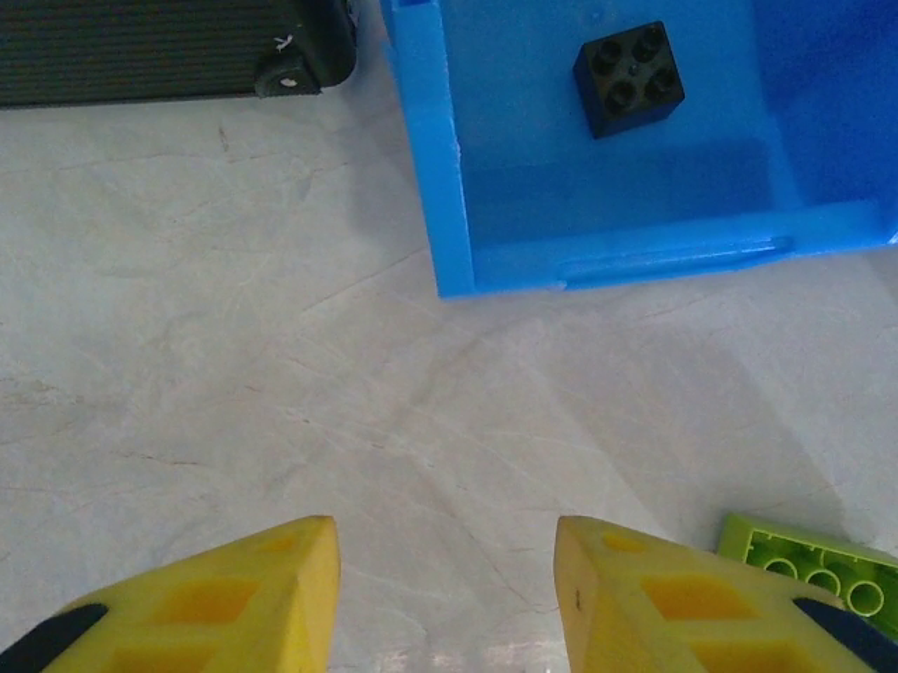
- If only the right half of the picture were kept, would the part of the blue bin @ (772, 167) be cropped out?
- no
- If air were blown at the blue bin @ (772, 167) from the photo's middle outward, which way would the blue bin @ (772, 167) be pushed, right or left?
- right
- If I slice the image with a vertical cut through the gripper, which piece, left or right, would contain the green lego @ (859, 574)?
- right
